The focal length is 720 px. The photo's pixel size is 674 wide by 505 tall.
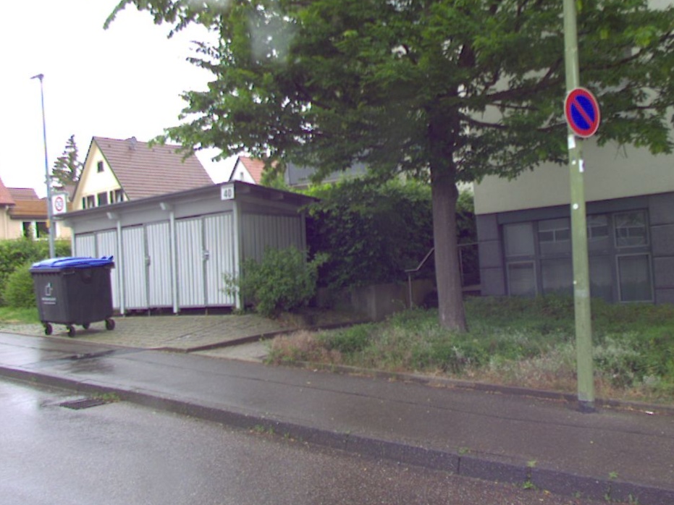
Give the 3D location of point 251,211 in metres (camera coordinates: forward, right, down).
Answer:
(12.88, -1.52, -0.71)

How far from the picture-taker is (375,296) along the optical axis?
13434mm

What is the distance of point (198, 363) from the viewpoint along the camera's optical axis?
9.25 m

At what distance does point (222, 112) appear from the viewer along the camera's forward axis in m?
9.72

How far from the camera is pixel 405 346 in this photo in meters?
8.45

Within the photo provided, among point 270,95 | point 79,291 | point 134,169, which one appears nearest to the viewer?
point 270,95

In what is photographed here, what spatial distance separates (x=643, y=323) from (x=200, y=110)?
21.3ft

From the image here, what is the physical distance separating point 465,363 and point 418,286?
7088 mm

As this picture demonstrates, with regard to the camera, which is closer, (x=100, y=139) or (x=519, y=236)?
(x=519, y=236)

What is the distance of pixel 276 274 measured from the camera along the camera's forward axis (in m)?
12.2

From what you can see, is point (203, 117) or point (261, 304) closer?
point (203, 117)

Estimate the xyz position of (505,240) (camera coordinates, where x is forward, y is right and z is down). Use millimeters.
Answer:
(13340, 3114, -214)

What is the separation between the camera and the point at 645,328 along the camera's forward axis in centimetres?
898

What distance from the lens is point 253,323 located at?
39.2 ft

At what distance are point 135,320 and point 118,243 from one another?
5.22 feet

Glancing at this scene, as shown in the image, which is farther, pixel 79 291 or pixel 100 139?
pixel 100 139

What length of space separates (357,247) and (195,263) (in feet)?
9.87

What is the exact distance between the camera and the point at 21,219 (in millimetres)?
45256

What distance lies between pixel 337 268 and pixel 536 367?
7232 millimetres

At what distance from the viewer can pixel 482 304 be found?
1185 centimetres

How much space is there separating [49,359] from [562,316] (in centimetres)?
736

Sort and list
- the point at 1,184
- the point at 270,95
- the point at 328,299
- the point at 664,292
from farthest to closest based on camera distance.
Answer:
1. the point at 1,184
2. the point at 328,299
3. the point at 664,292
4. the point at 270,95

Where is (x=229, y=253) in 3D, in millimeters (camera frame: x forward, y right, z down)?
(12798, -1907, 21)
